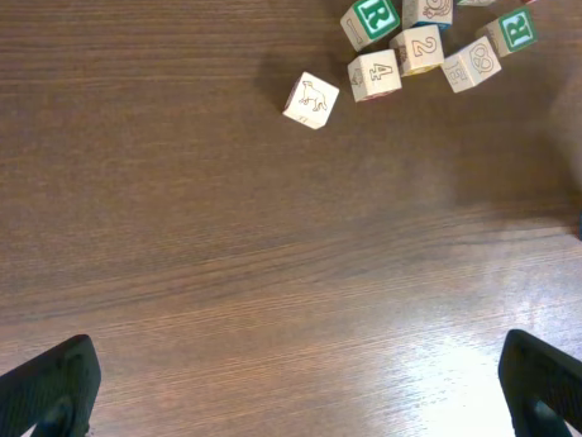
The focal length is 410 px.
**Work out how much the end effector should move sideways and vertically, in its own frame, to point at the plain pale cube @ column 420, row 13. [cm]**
right 9.2 and up 6.9

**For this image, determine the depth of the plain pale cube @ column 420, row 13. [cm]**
31.6

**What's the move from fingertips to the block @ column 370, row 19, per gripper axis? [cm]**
right 5.1, up 6.5 and forward 26.9

